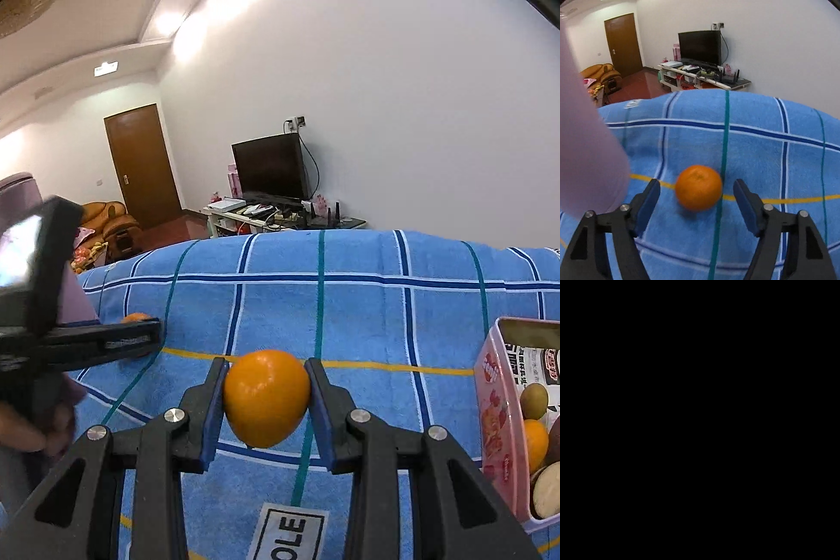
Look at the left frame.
(1) camera to the towel at (369, 310) distance pls
A) 9 inches
B) 12 inches
Solution: A
(2) whats closer to the camera the spot at pixel (86, 264) or the spot at pixel (51, 269)
A) the spot at pixel (51, 269)
B) the spot at pixel (86, 264)
Solution: A
(3) Is the spot at pixel (261, 152) more remote from the camera than the spot at pixel (227, 293)?
A) No
B) Yes
Solution: B
(4) Which of the spot at pixel (269, 81) and the spot at pixel (113, 238) is the camera farther from?
A) the spot at pixel (269, 81)
B) the spot at pixel (113, 238)
Solution: B
